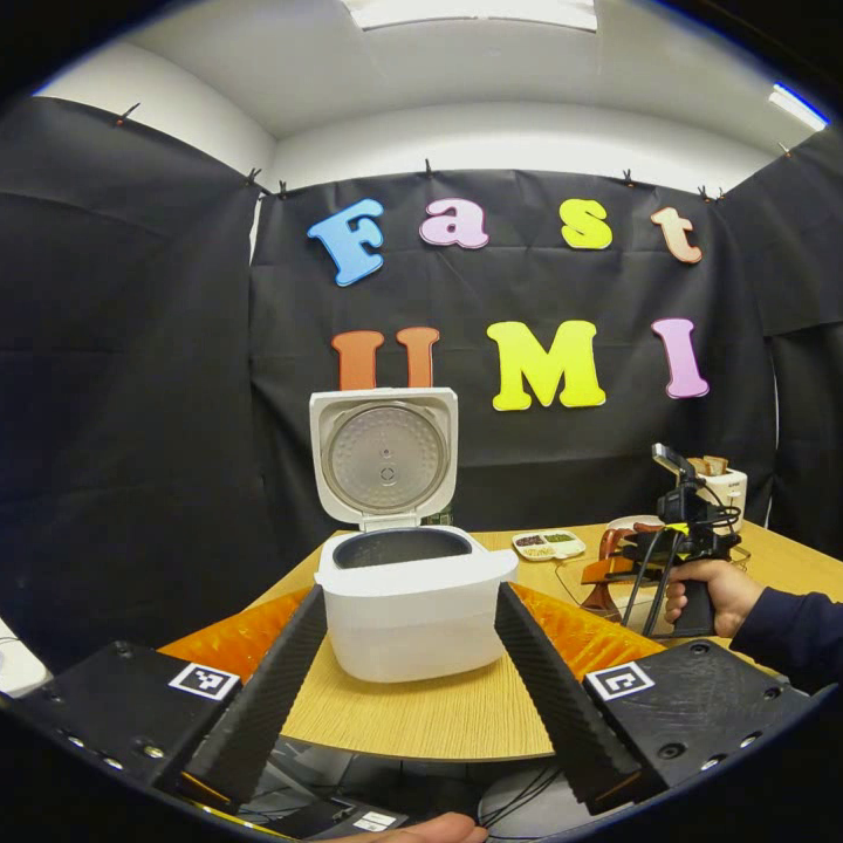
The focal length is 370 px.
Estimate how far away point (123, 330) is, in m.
0.592
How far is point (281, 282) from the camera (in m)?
1.006
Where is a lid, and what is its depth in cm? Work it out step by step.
Position in the image: (382, 429)
Edge pixels: (314, 464), (455, 453)
Size in the image = √((455 − 314)² + (464 − 453)²) = 141 px
True size ≈ 21.6 cm
Distance from the camera = focal length × true size ÷ size in the image = 370 × 21.6 ÷ 141 = 56.7 cm
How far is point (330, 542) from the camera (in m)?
0.510
